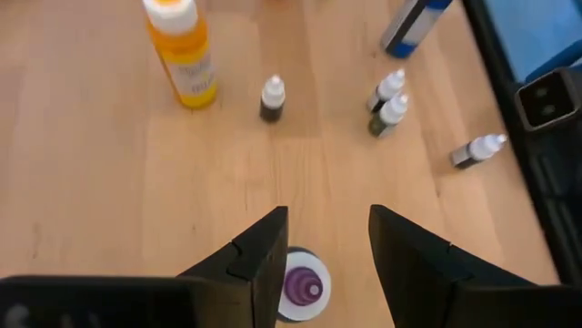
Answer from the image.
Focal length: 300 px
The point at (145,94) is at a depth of 25 centimetres.
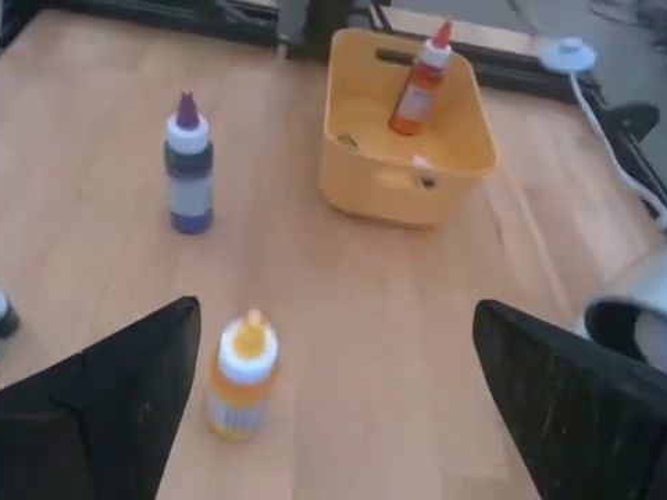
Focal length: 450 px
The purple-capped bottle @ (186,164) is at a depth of 30 centimetres.
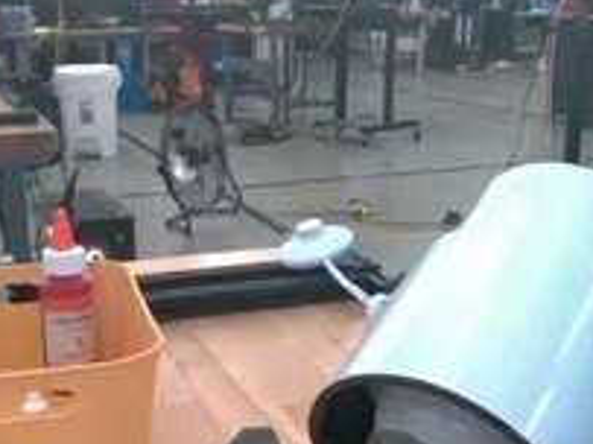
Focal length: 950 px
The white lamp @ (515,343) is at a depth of 35 centimetres.
